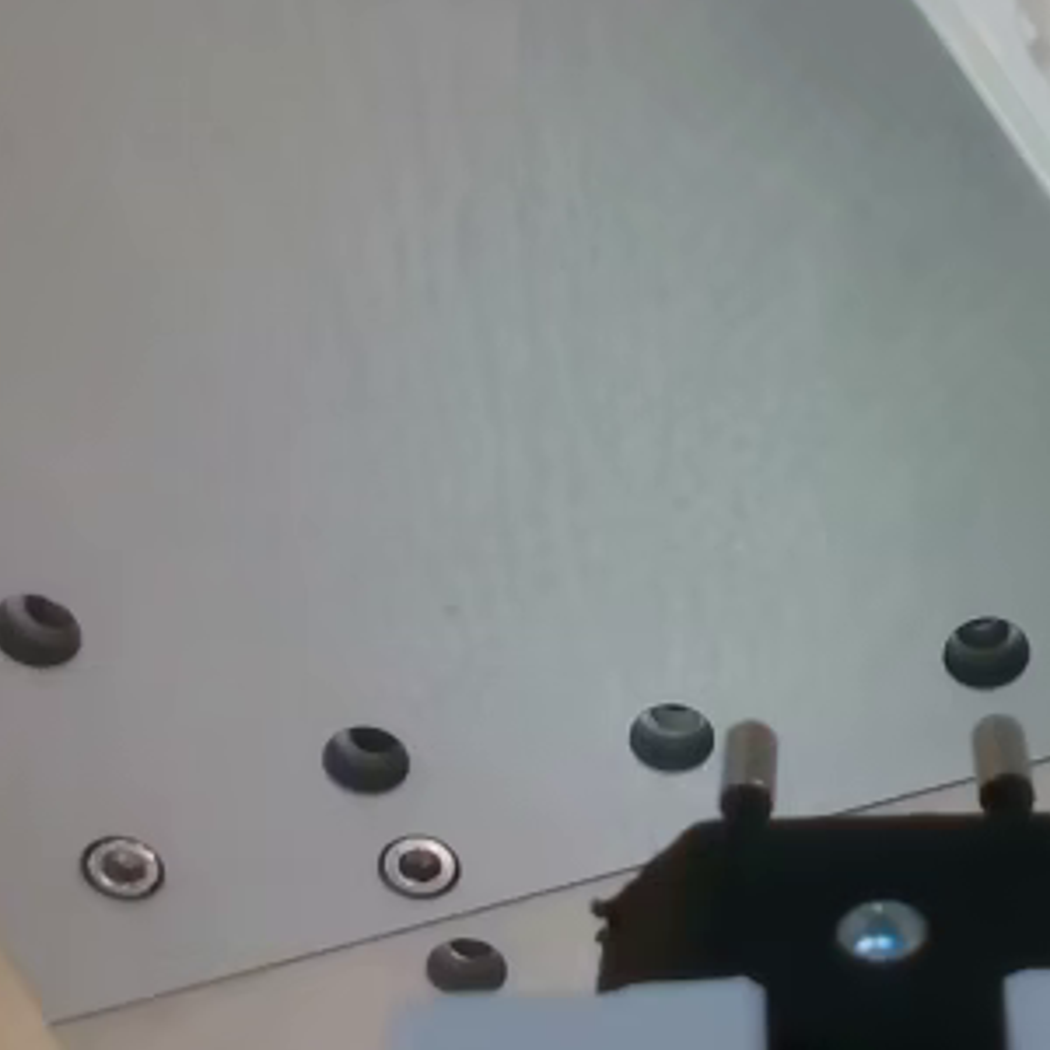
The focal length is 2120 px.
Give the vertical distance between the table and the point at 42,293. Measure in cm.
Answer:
About 0.0 centimetres.
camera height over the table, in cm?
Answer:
About 37.4 centimetres.
